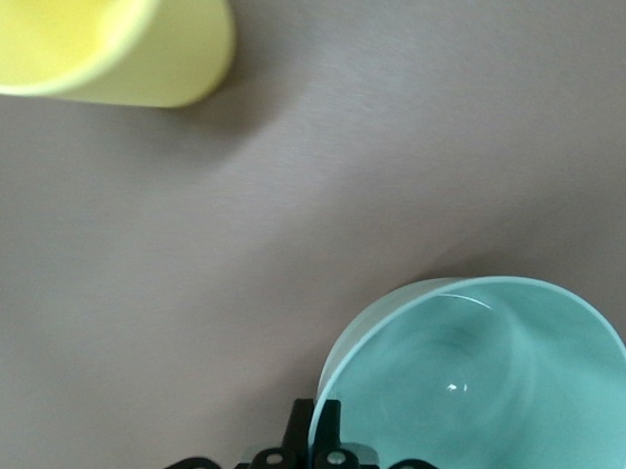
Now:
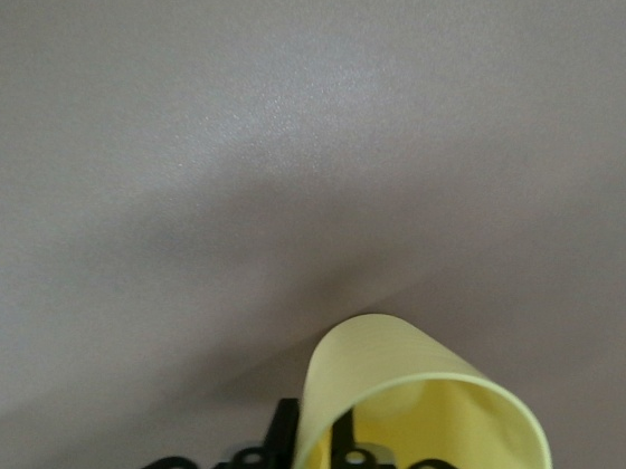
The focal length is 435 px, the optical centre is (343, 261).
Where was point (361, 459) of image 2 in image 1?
on the gripper
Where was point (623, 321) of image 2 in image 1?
out of view
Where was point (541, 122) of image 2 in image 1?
out of view
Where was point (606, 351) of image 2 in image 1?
out of view
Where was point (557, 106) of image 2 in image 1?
out of view
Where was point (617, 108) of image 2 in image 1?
out of view
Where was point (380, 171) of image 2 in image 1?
out of view
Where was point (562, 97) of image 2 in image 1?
out of view
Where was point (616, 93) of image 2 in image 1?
out of view
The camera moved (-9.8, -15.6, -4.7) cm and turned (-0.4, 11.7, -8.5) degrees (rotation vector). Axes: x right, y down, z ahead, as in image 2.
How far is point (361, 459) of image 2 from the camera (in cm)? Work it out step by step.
In image 1: it moves with the camera, so can't triangulate
Depth by eye ~ 11.6 cm
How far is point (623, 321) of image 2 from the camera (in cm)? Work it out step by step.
In image 1: out of view, so can't triangulate
Depth by eye ~ 21.2 cm
